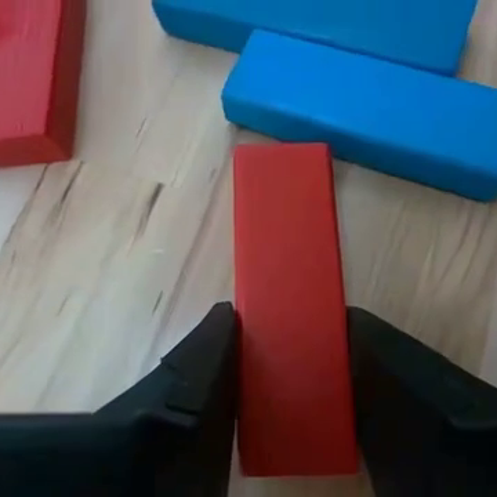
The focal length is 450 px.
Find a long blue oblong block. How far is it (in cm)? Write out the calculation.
Location: (428, 126)
Opposite edges: (359, 163), (387, 62)
Span in pixels = √((387 − 359)² + (163 − 62)²) = 105 px
True span ≈ 2.3 cm
Distance = focal length × true span / span in pixels = 450 × 2.3 / 105 = 9.9 cm
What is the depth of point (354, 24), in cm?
10.4
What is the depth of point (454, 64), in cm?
9.8
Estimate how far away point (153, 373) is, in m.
0.071
